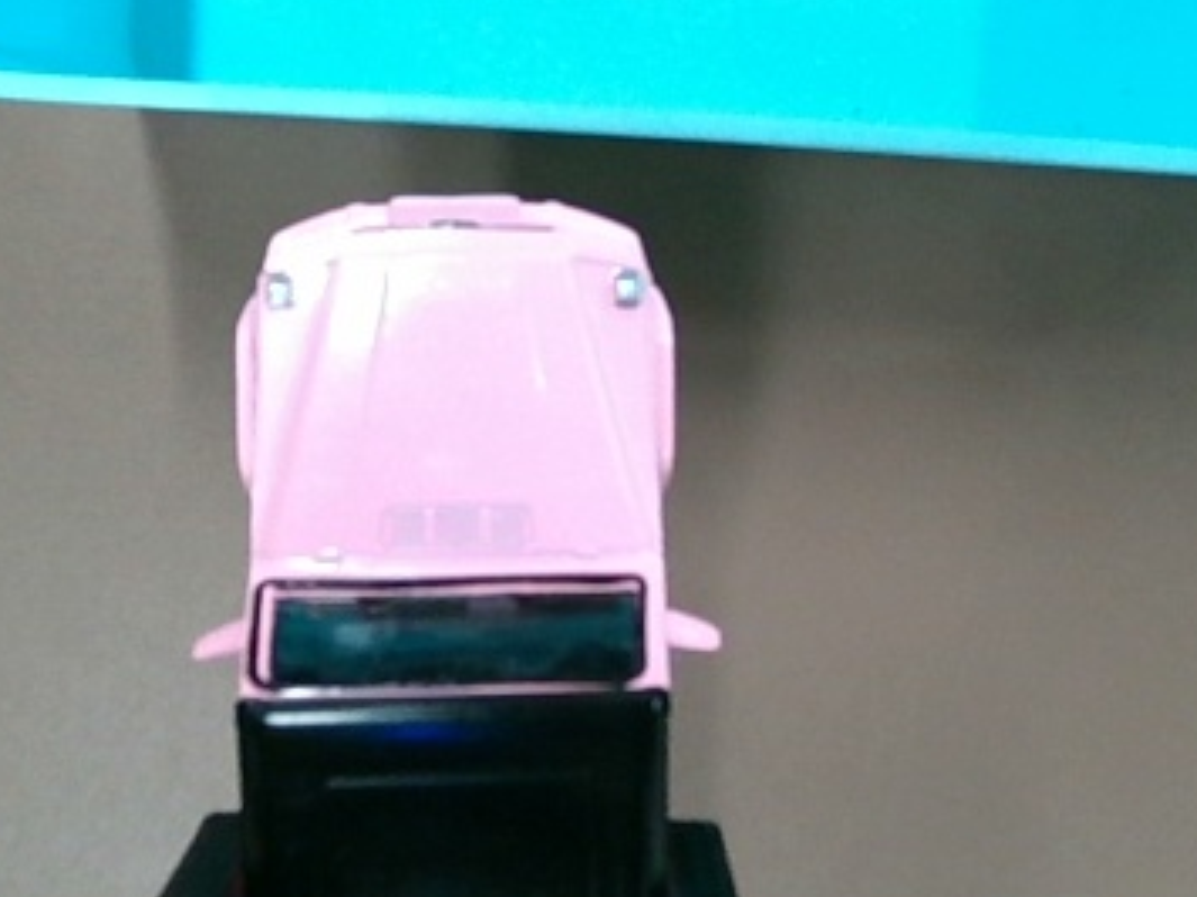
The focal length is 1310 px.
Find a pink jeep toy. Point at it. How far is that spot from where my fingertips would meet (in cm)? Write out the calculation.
Where the fingertips would meet: pixel (468, 888), depth ~ 16.4 cm
Pink jeep toy: pixel (453, 355), depth ~ 15.0 cm
Ahead = object depth - fingertip depth = 15.0 - 16.4 = -1.4 cm
Right of the fingertips ~ -0.1 cm
Down from the fingertips ~ -6.6 cm
Distance = sqrt(ahead**2 + right**2 + down**2) = sqrt((-1.4)**2 + (-0.1)**2 + (-6.6)**2) = 6.7 cm
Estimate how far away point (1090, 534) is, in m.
0.319
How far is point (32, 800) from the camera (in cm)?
30.8
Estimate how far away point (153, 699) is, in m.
0.307
